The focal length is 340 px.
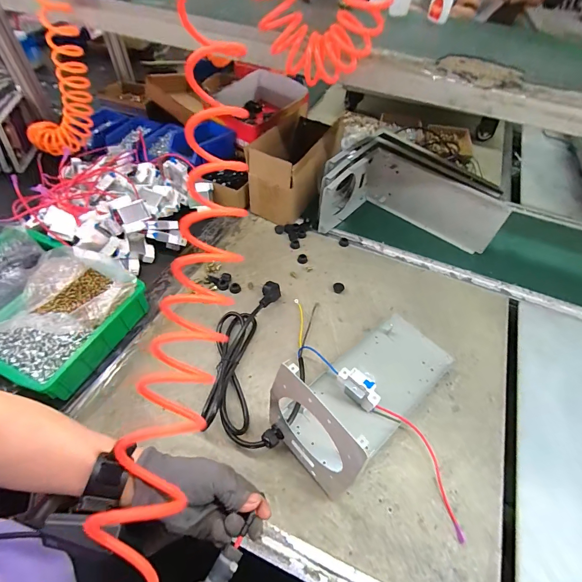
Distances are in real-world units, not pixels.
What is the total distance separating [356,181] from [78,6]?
712 mm

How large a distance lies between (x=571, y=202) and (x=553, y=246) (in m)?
0.26

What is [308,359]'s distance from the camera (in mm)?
648

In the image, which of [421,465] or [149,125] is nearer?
[421,465]

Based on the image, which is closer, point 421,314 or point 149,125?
point 421,314

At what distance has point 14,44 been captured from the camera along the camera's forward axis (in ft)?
2.92

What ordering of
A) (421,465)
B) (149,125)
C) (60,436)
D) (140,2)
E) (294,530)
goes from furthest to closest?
(149,125) → (140,2) → (421,465) → (294,530) → (60,436)

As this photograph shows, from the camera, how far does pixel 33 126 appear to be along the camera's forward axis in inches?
36.74

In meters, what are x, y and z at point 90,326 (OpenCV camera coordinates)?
(-0.356, 0.064, 0.598)

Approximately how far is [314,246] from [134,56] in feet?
4.32

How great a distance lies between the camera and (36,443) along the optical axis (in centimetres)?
32.5

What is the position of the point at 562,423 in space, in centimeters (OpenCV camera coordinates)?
(50.5, 24.6, 62.5)

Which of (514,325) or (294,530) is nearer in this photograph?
(294,530)

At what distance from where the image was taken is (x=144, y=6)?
68.4cm

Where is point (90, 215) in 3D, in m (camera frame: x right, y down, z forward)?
(-0.418, -0.157, 0.702)

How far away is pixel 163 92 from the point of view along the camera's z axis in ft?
3.47

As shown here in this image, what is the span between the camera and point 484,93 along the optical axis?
54.5 centimetres

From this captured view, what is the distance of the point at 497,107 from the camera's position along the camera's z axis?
1.812 ft

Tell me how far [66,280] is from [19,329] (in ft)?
0.37

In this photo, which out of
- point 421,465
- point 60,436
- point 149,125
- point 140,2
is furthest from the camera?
point 149,125

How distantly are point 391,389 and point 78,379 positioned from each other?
0.55m

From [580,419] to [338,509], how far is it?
49.1cm

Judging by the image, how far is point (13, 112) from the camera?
2.924ft
